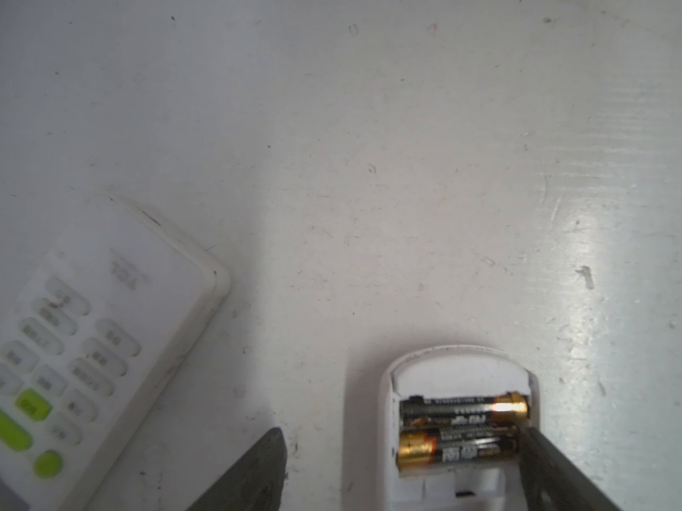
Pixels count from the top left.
Question: From this vantage point, how far off is the spot at (361, 333) (centimeters)?
Answer: I'd estimate 11.2 cm.

Question: What's the camera's distance to the spot at (531, 212) (centimeters)?
Answer: 10.1 cm, roughly.

Question: Which has the lower depth value, the spot at (64, 114) or the spot at (677, 32)?
Answer: Pretty sure it's the spot at (677, 32).

Question: The spot at (307, 44) vs the spot at (549, 171): is the first one nearer the camera? Yes or no?
Answer: No.

Question: Find the distance between the spot at (531, 212) and the spot at (677, 32). Report lengths in centimeters.
Answer: About 8.8 cm, straight-line.

